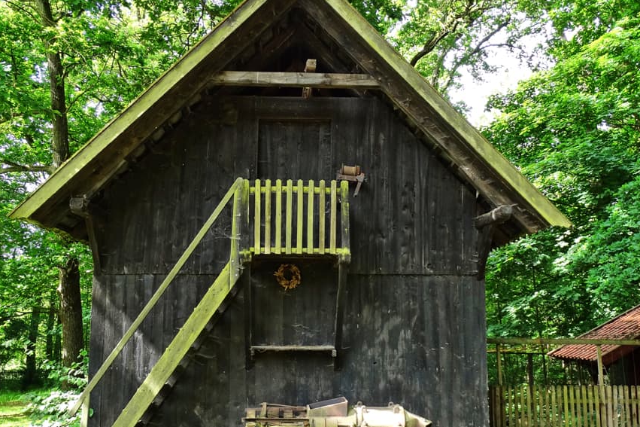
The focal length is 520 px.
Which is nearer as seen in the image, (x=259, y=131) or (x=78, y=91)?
(x=259, y=131)

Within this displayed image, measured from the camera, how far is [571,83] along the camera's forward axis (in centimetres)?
1707

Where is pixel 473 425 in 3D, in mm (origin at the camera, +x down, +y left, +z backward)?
(3038, -2197, -7394)

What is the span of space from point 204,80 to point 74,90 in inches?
423

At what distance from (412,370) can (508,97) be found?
1451 cm

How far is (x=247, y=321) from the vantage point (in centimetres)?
716

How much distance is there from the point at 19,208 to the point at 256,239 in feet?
9.91

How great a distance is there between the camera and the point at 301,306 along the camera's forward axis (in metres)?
7.57

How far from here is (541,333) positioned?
18.0 meters

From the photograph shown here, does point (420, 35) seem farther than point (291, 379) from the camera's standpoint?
Yes

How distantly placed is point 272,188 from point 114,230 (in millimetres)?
2546

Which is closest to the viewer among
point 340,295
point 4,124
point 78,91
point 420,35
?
point 340,295

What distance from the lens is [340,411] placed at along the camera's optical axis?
700 cm

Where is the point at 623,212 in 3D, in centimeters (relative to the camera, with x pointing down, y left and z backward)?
(0, -665, -1165)

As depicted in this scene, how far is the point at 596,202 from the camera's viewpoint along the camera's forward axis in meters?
14.1

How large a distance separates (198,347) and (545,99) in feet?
47.2

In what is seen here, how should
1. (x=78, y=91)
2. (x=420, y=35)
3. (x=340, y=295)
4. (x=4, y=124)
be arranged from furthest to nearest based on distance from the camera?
1. (x=420, y=35)
2. (x=78, y=91)
3. (x=4, y=124)
4. (x=340, y=295)

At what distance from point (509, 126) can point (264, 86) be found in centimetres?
1240

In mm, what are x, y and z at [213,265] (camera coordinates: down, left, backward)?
(771, 1571, -7594)

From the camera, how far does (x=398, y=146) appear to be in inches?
318

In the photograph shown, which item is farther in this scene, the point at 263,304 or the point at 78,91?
the point at 78,91

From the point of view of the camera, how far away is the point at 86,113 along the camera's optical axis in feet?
54.1

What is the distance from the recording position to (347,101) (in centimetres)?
816
